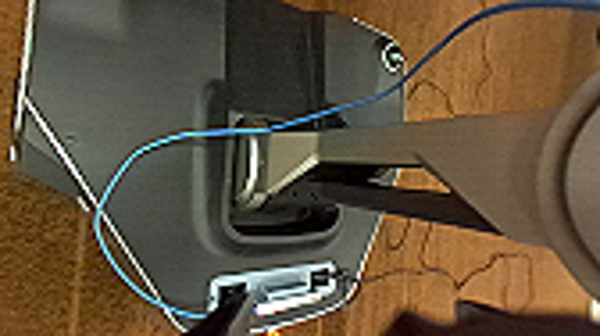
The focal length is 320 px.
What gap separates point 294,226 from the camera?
0.540m

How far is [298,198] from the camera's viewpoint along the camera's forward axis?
1.216 feet

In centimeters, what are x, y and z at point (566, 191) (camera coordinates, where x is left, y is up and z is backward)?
(-12.0, -1.0, -14.6)

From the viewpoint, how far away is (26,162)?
401 mm

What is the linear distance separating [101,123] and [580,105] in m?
0.439

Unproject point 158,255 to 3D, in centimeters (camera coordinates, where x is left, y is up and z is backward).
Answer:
(18.0, -11.1, -41.4)

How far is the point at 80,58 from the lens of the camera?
385 mm

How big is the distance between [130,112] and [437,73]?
1.148m

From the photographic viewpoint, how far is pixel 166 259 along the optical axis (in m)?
0.419

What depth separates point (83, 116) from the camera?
0.380m

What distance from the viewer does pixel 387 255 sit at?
1.128 meters

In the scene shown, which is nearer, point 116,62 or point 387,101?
point 116,62

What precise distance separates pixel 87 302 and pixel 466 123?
2.483ft

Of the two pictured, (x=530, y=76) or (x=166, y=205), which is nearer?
(x=166, y=205)

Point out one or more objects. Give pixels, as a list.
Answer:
- blue cable (155, 144)

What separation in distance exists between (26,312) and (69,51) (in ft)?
1.709

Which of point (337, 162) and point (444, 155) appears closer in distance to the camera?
point (444, 155)

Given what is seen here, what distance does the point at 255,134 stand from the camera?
0.397 meters
